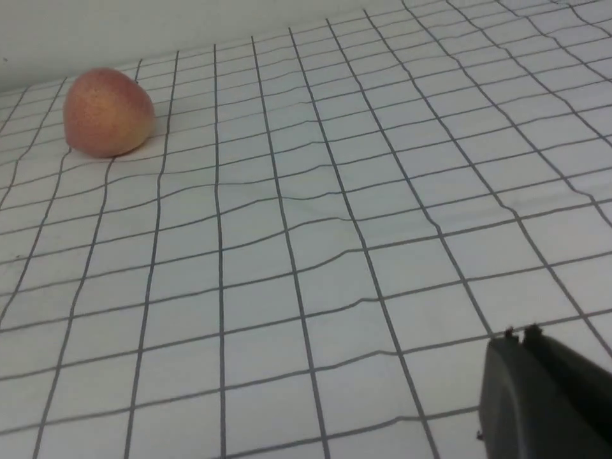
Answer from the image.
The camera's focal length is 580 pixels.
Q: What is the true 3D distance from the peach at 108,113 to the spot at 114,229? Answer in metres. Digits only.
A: 0.11
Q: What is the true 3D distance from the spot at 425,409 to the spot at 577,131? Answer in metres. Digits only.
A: 0.26
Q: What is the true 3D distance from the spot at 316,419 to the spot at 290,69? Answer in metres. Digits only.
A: 0.43
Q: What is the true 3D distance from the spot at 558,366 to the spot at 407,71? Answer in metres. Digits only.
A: 0.50
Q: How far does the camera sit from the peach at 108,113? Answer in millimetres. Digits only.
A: 489
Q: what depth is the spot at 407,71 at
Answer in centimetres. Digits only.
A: 56
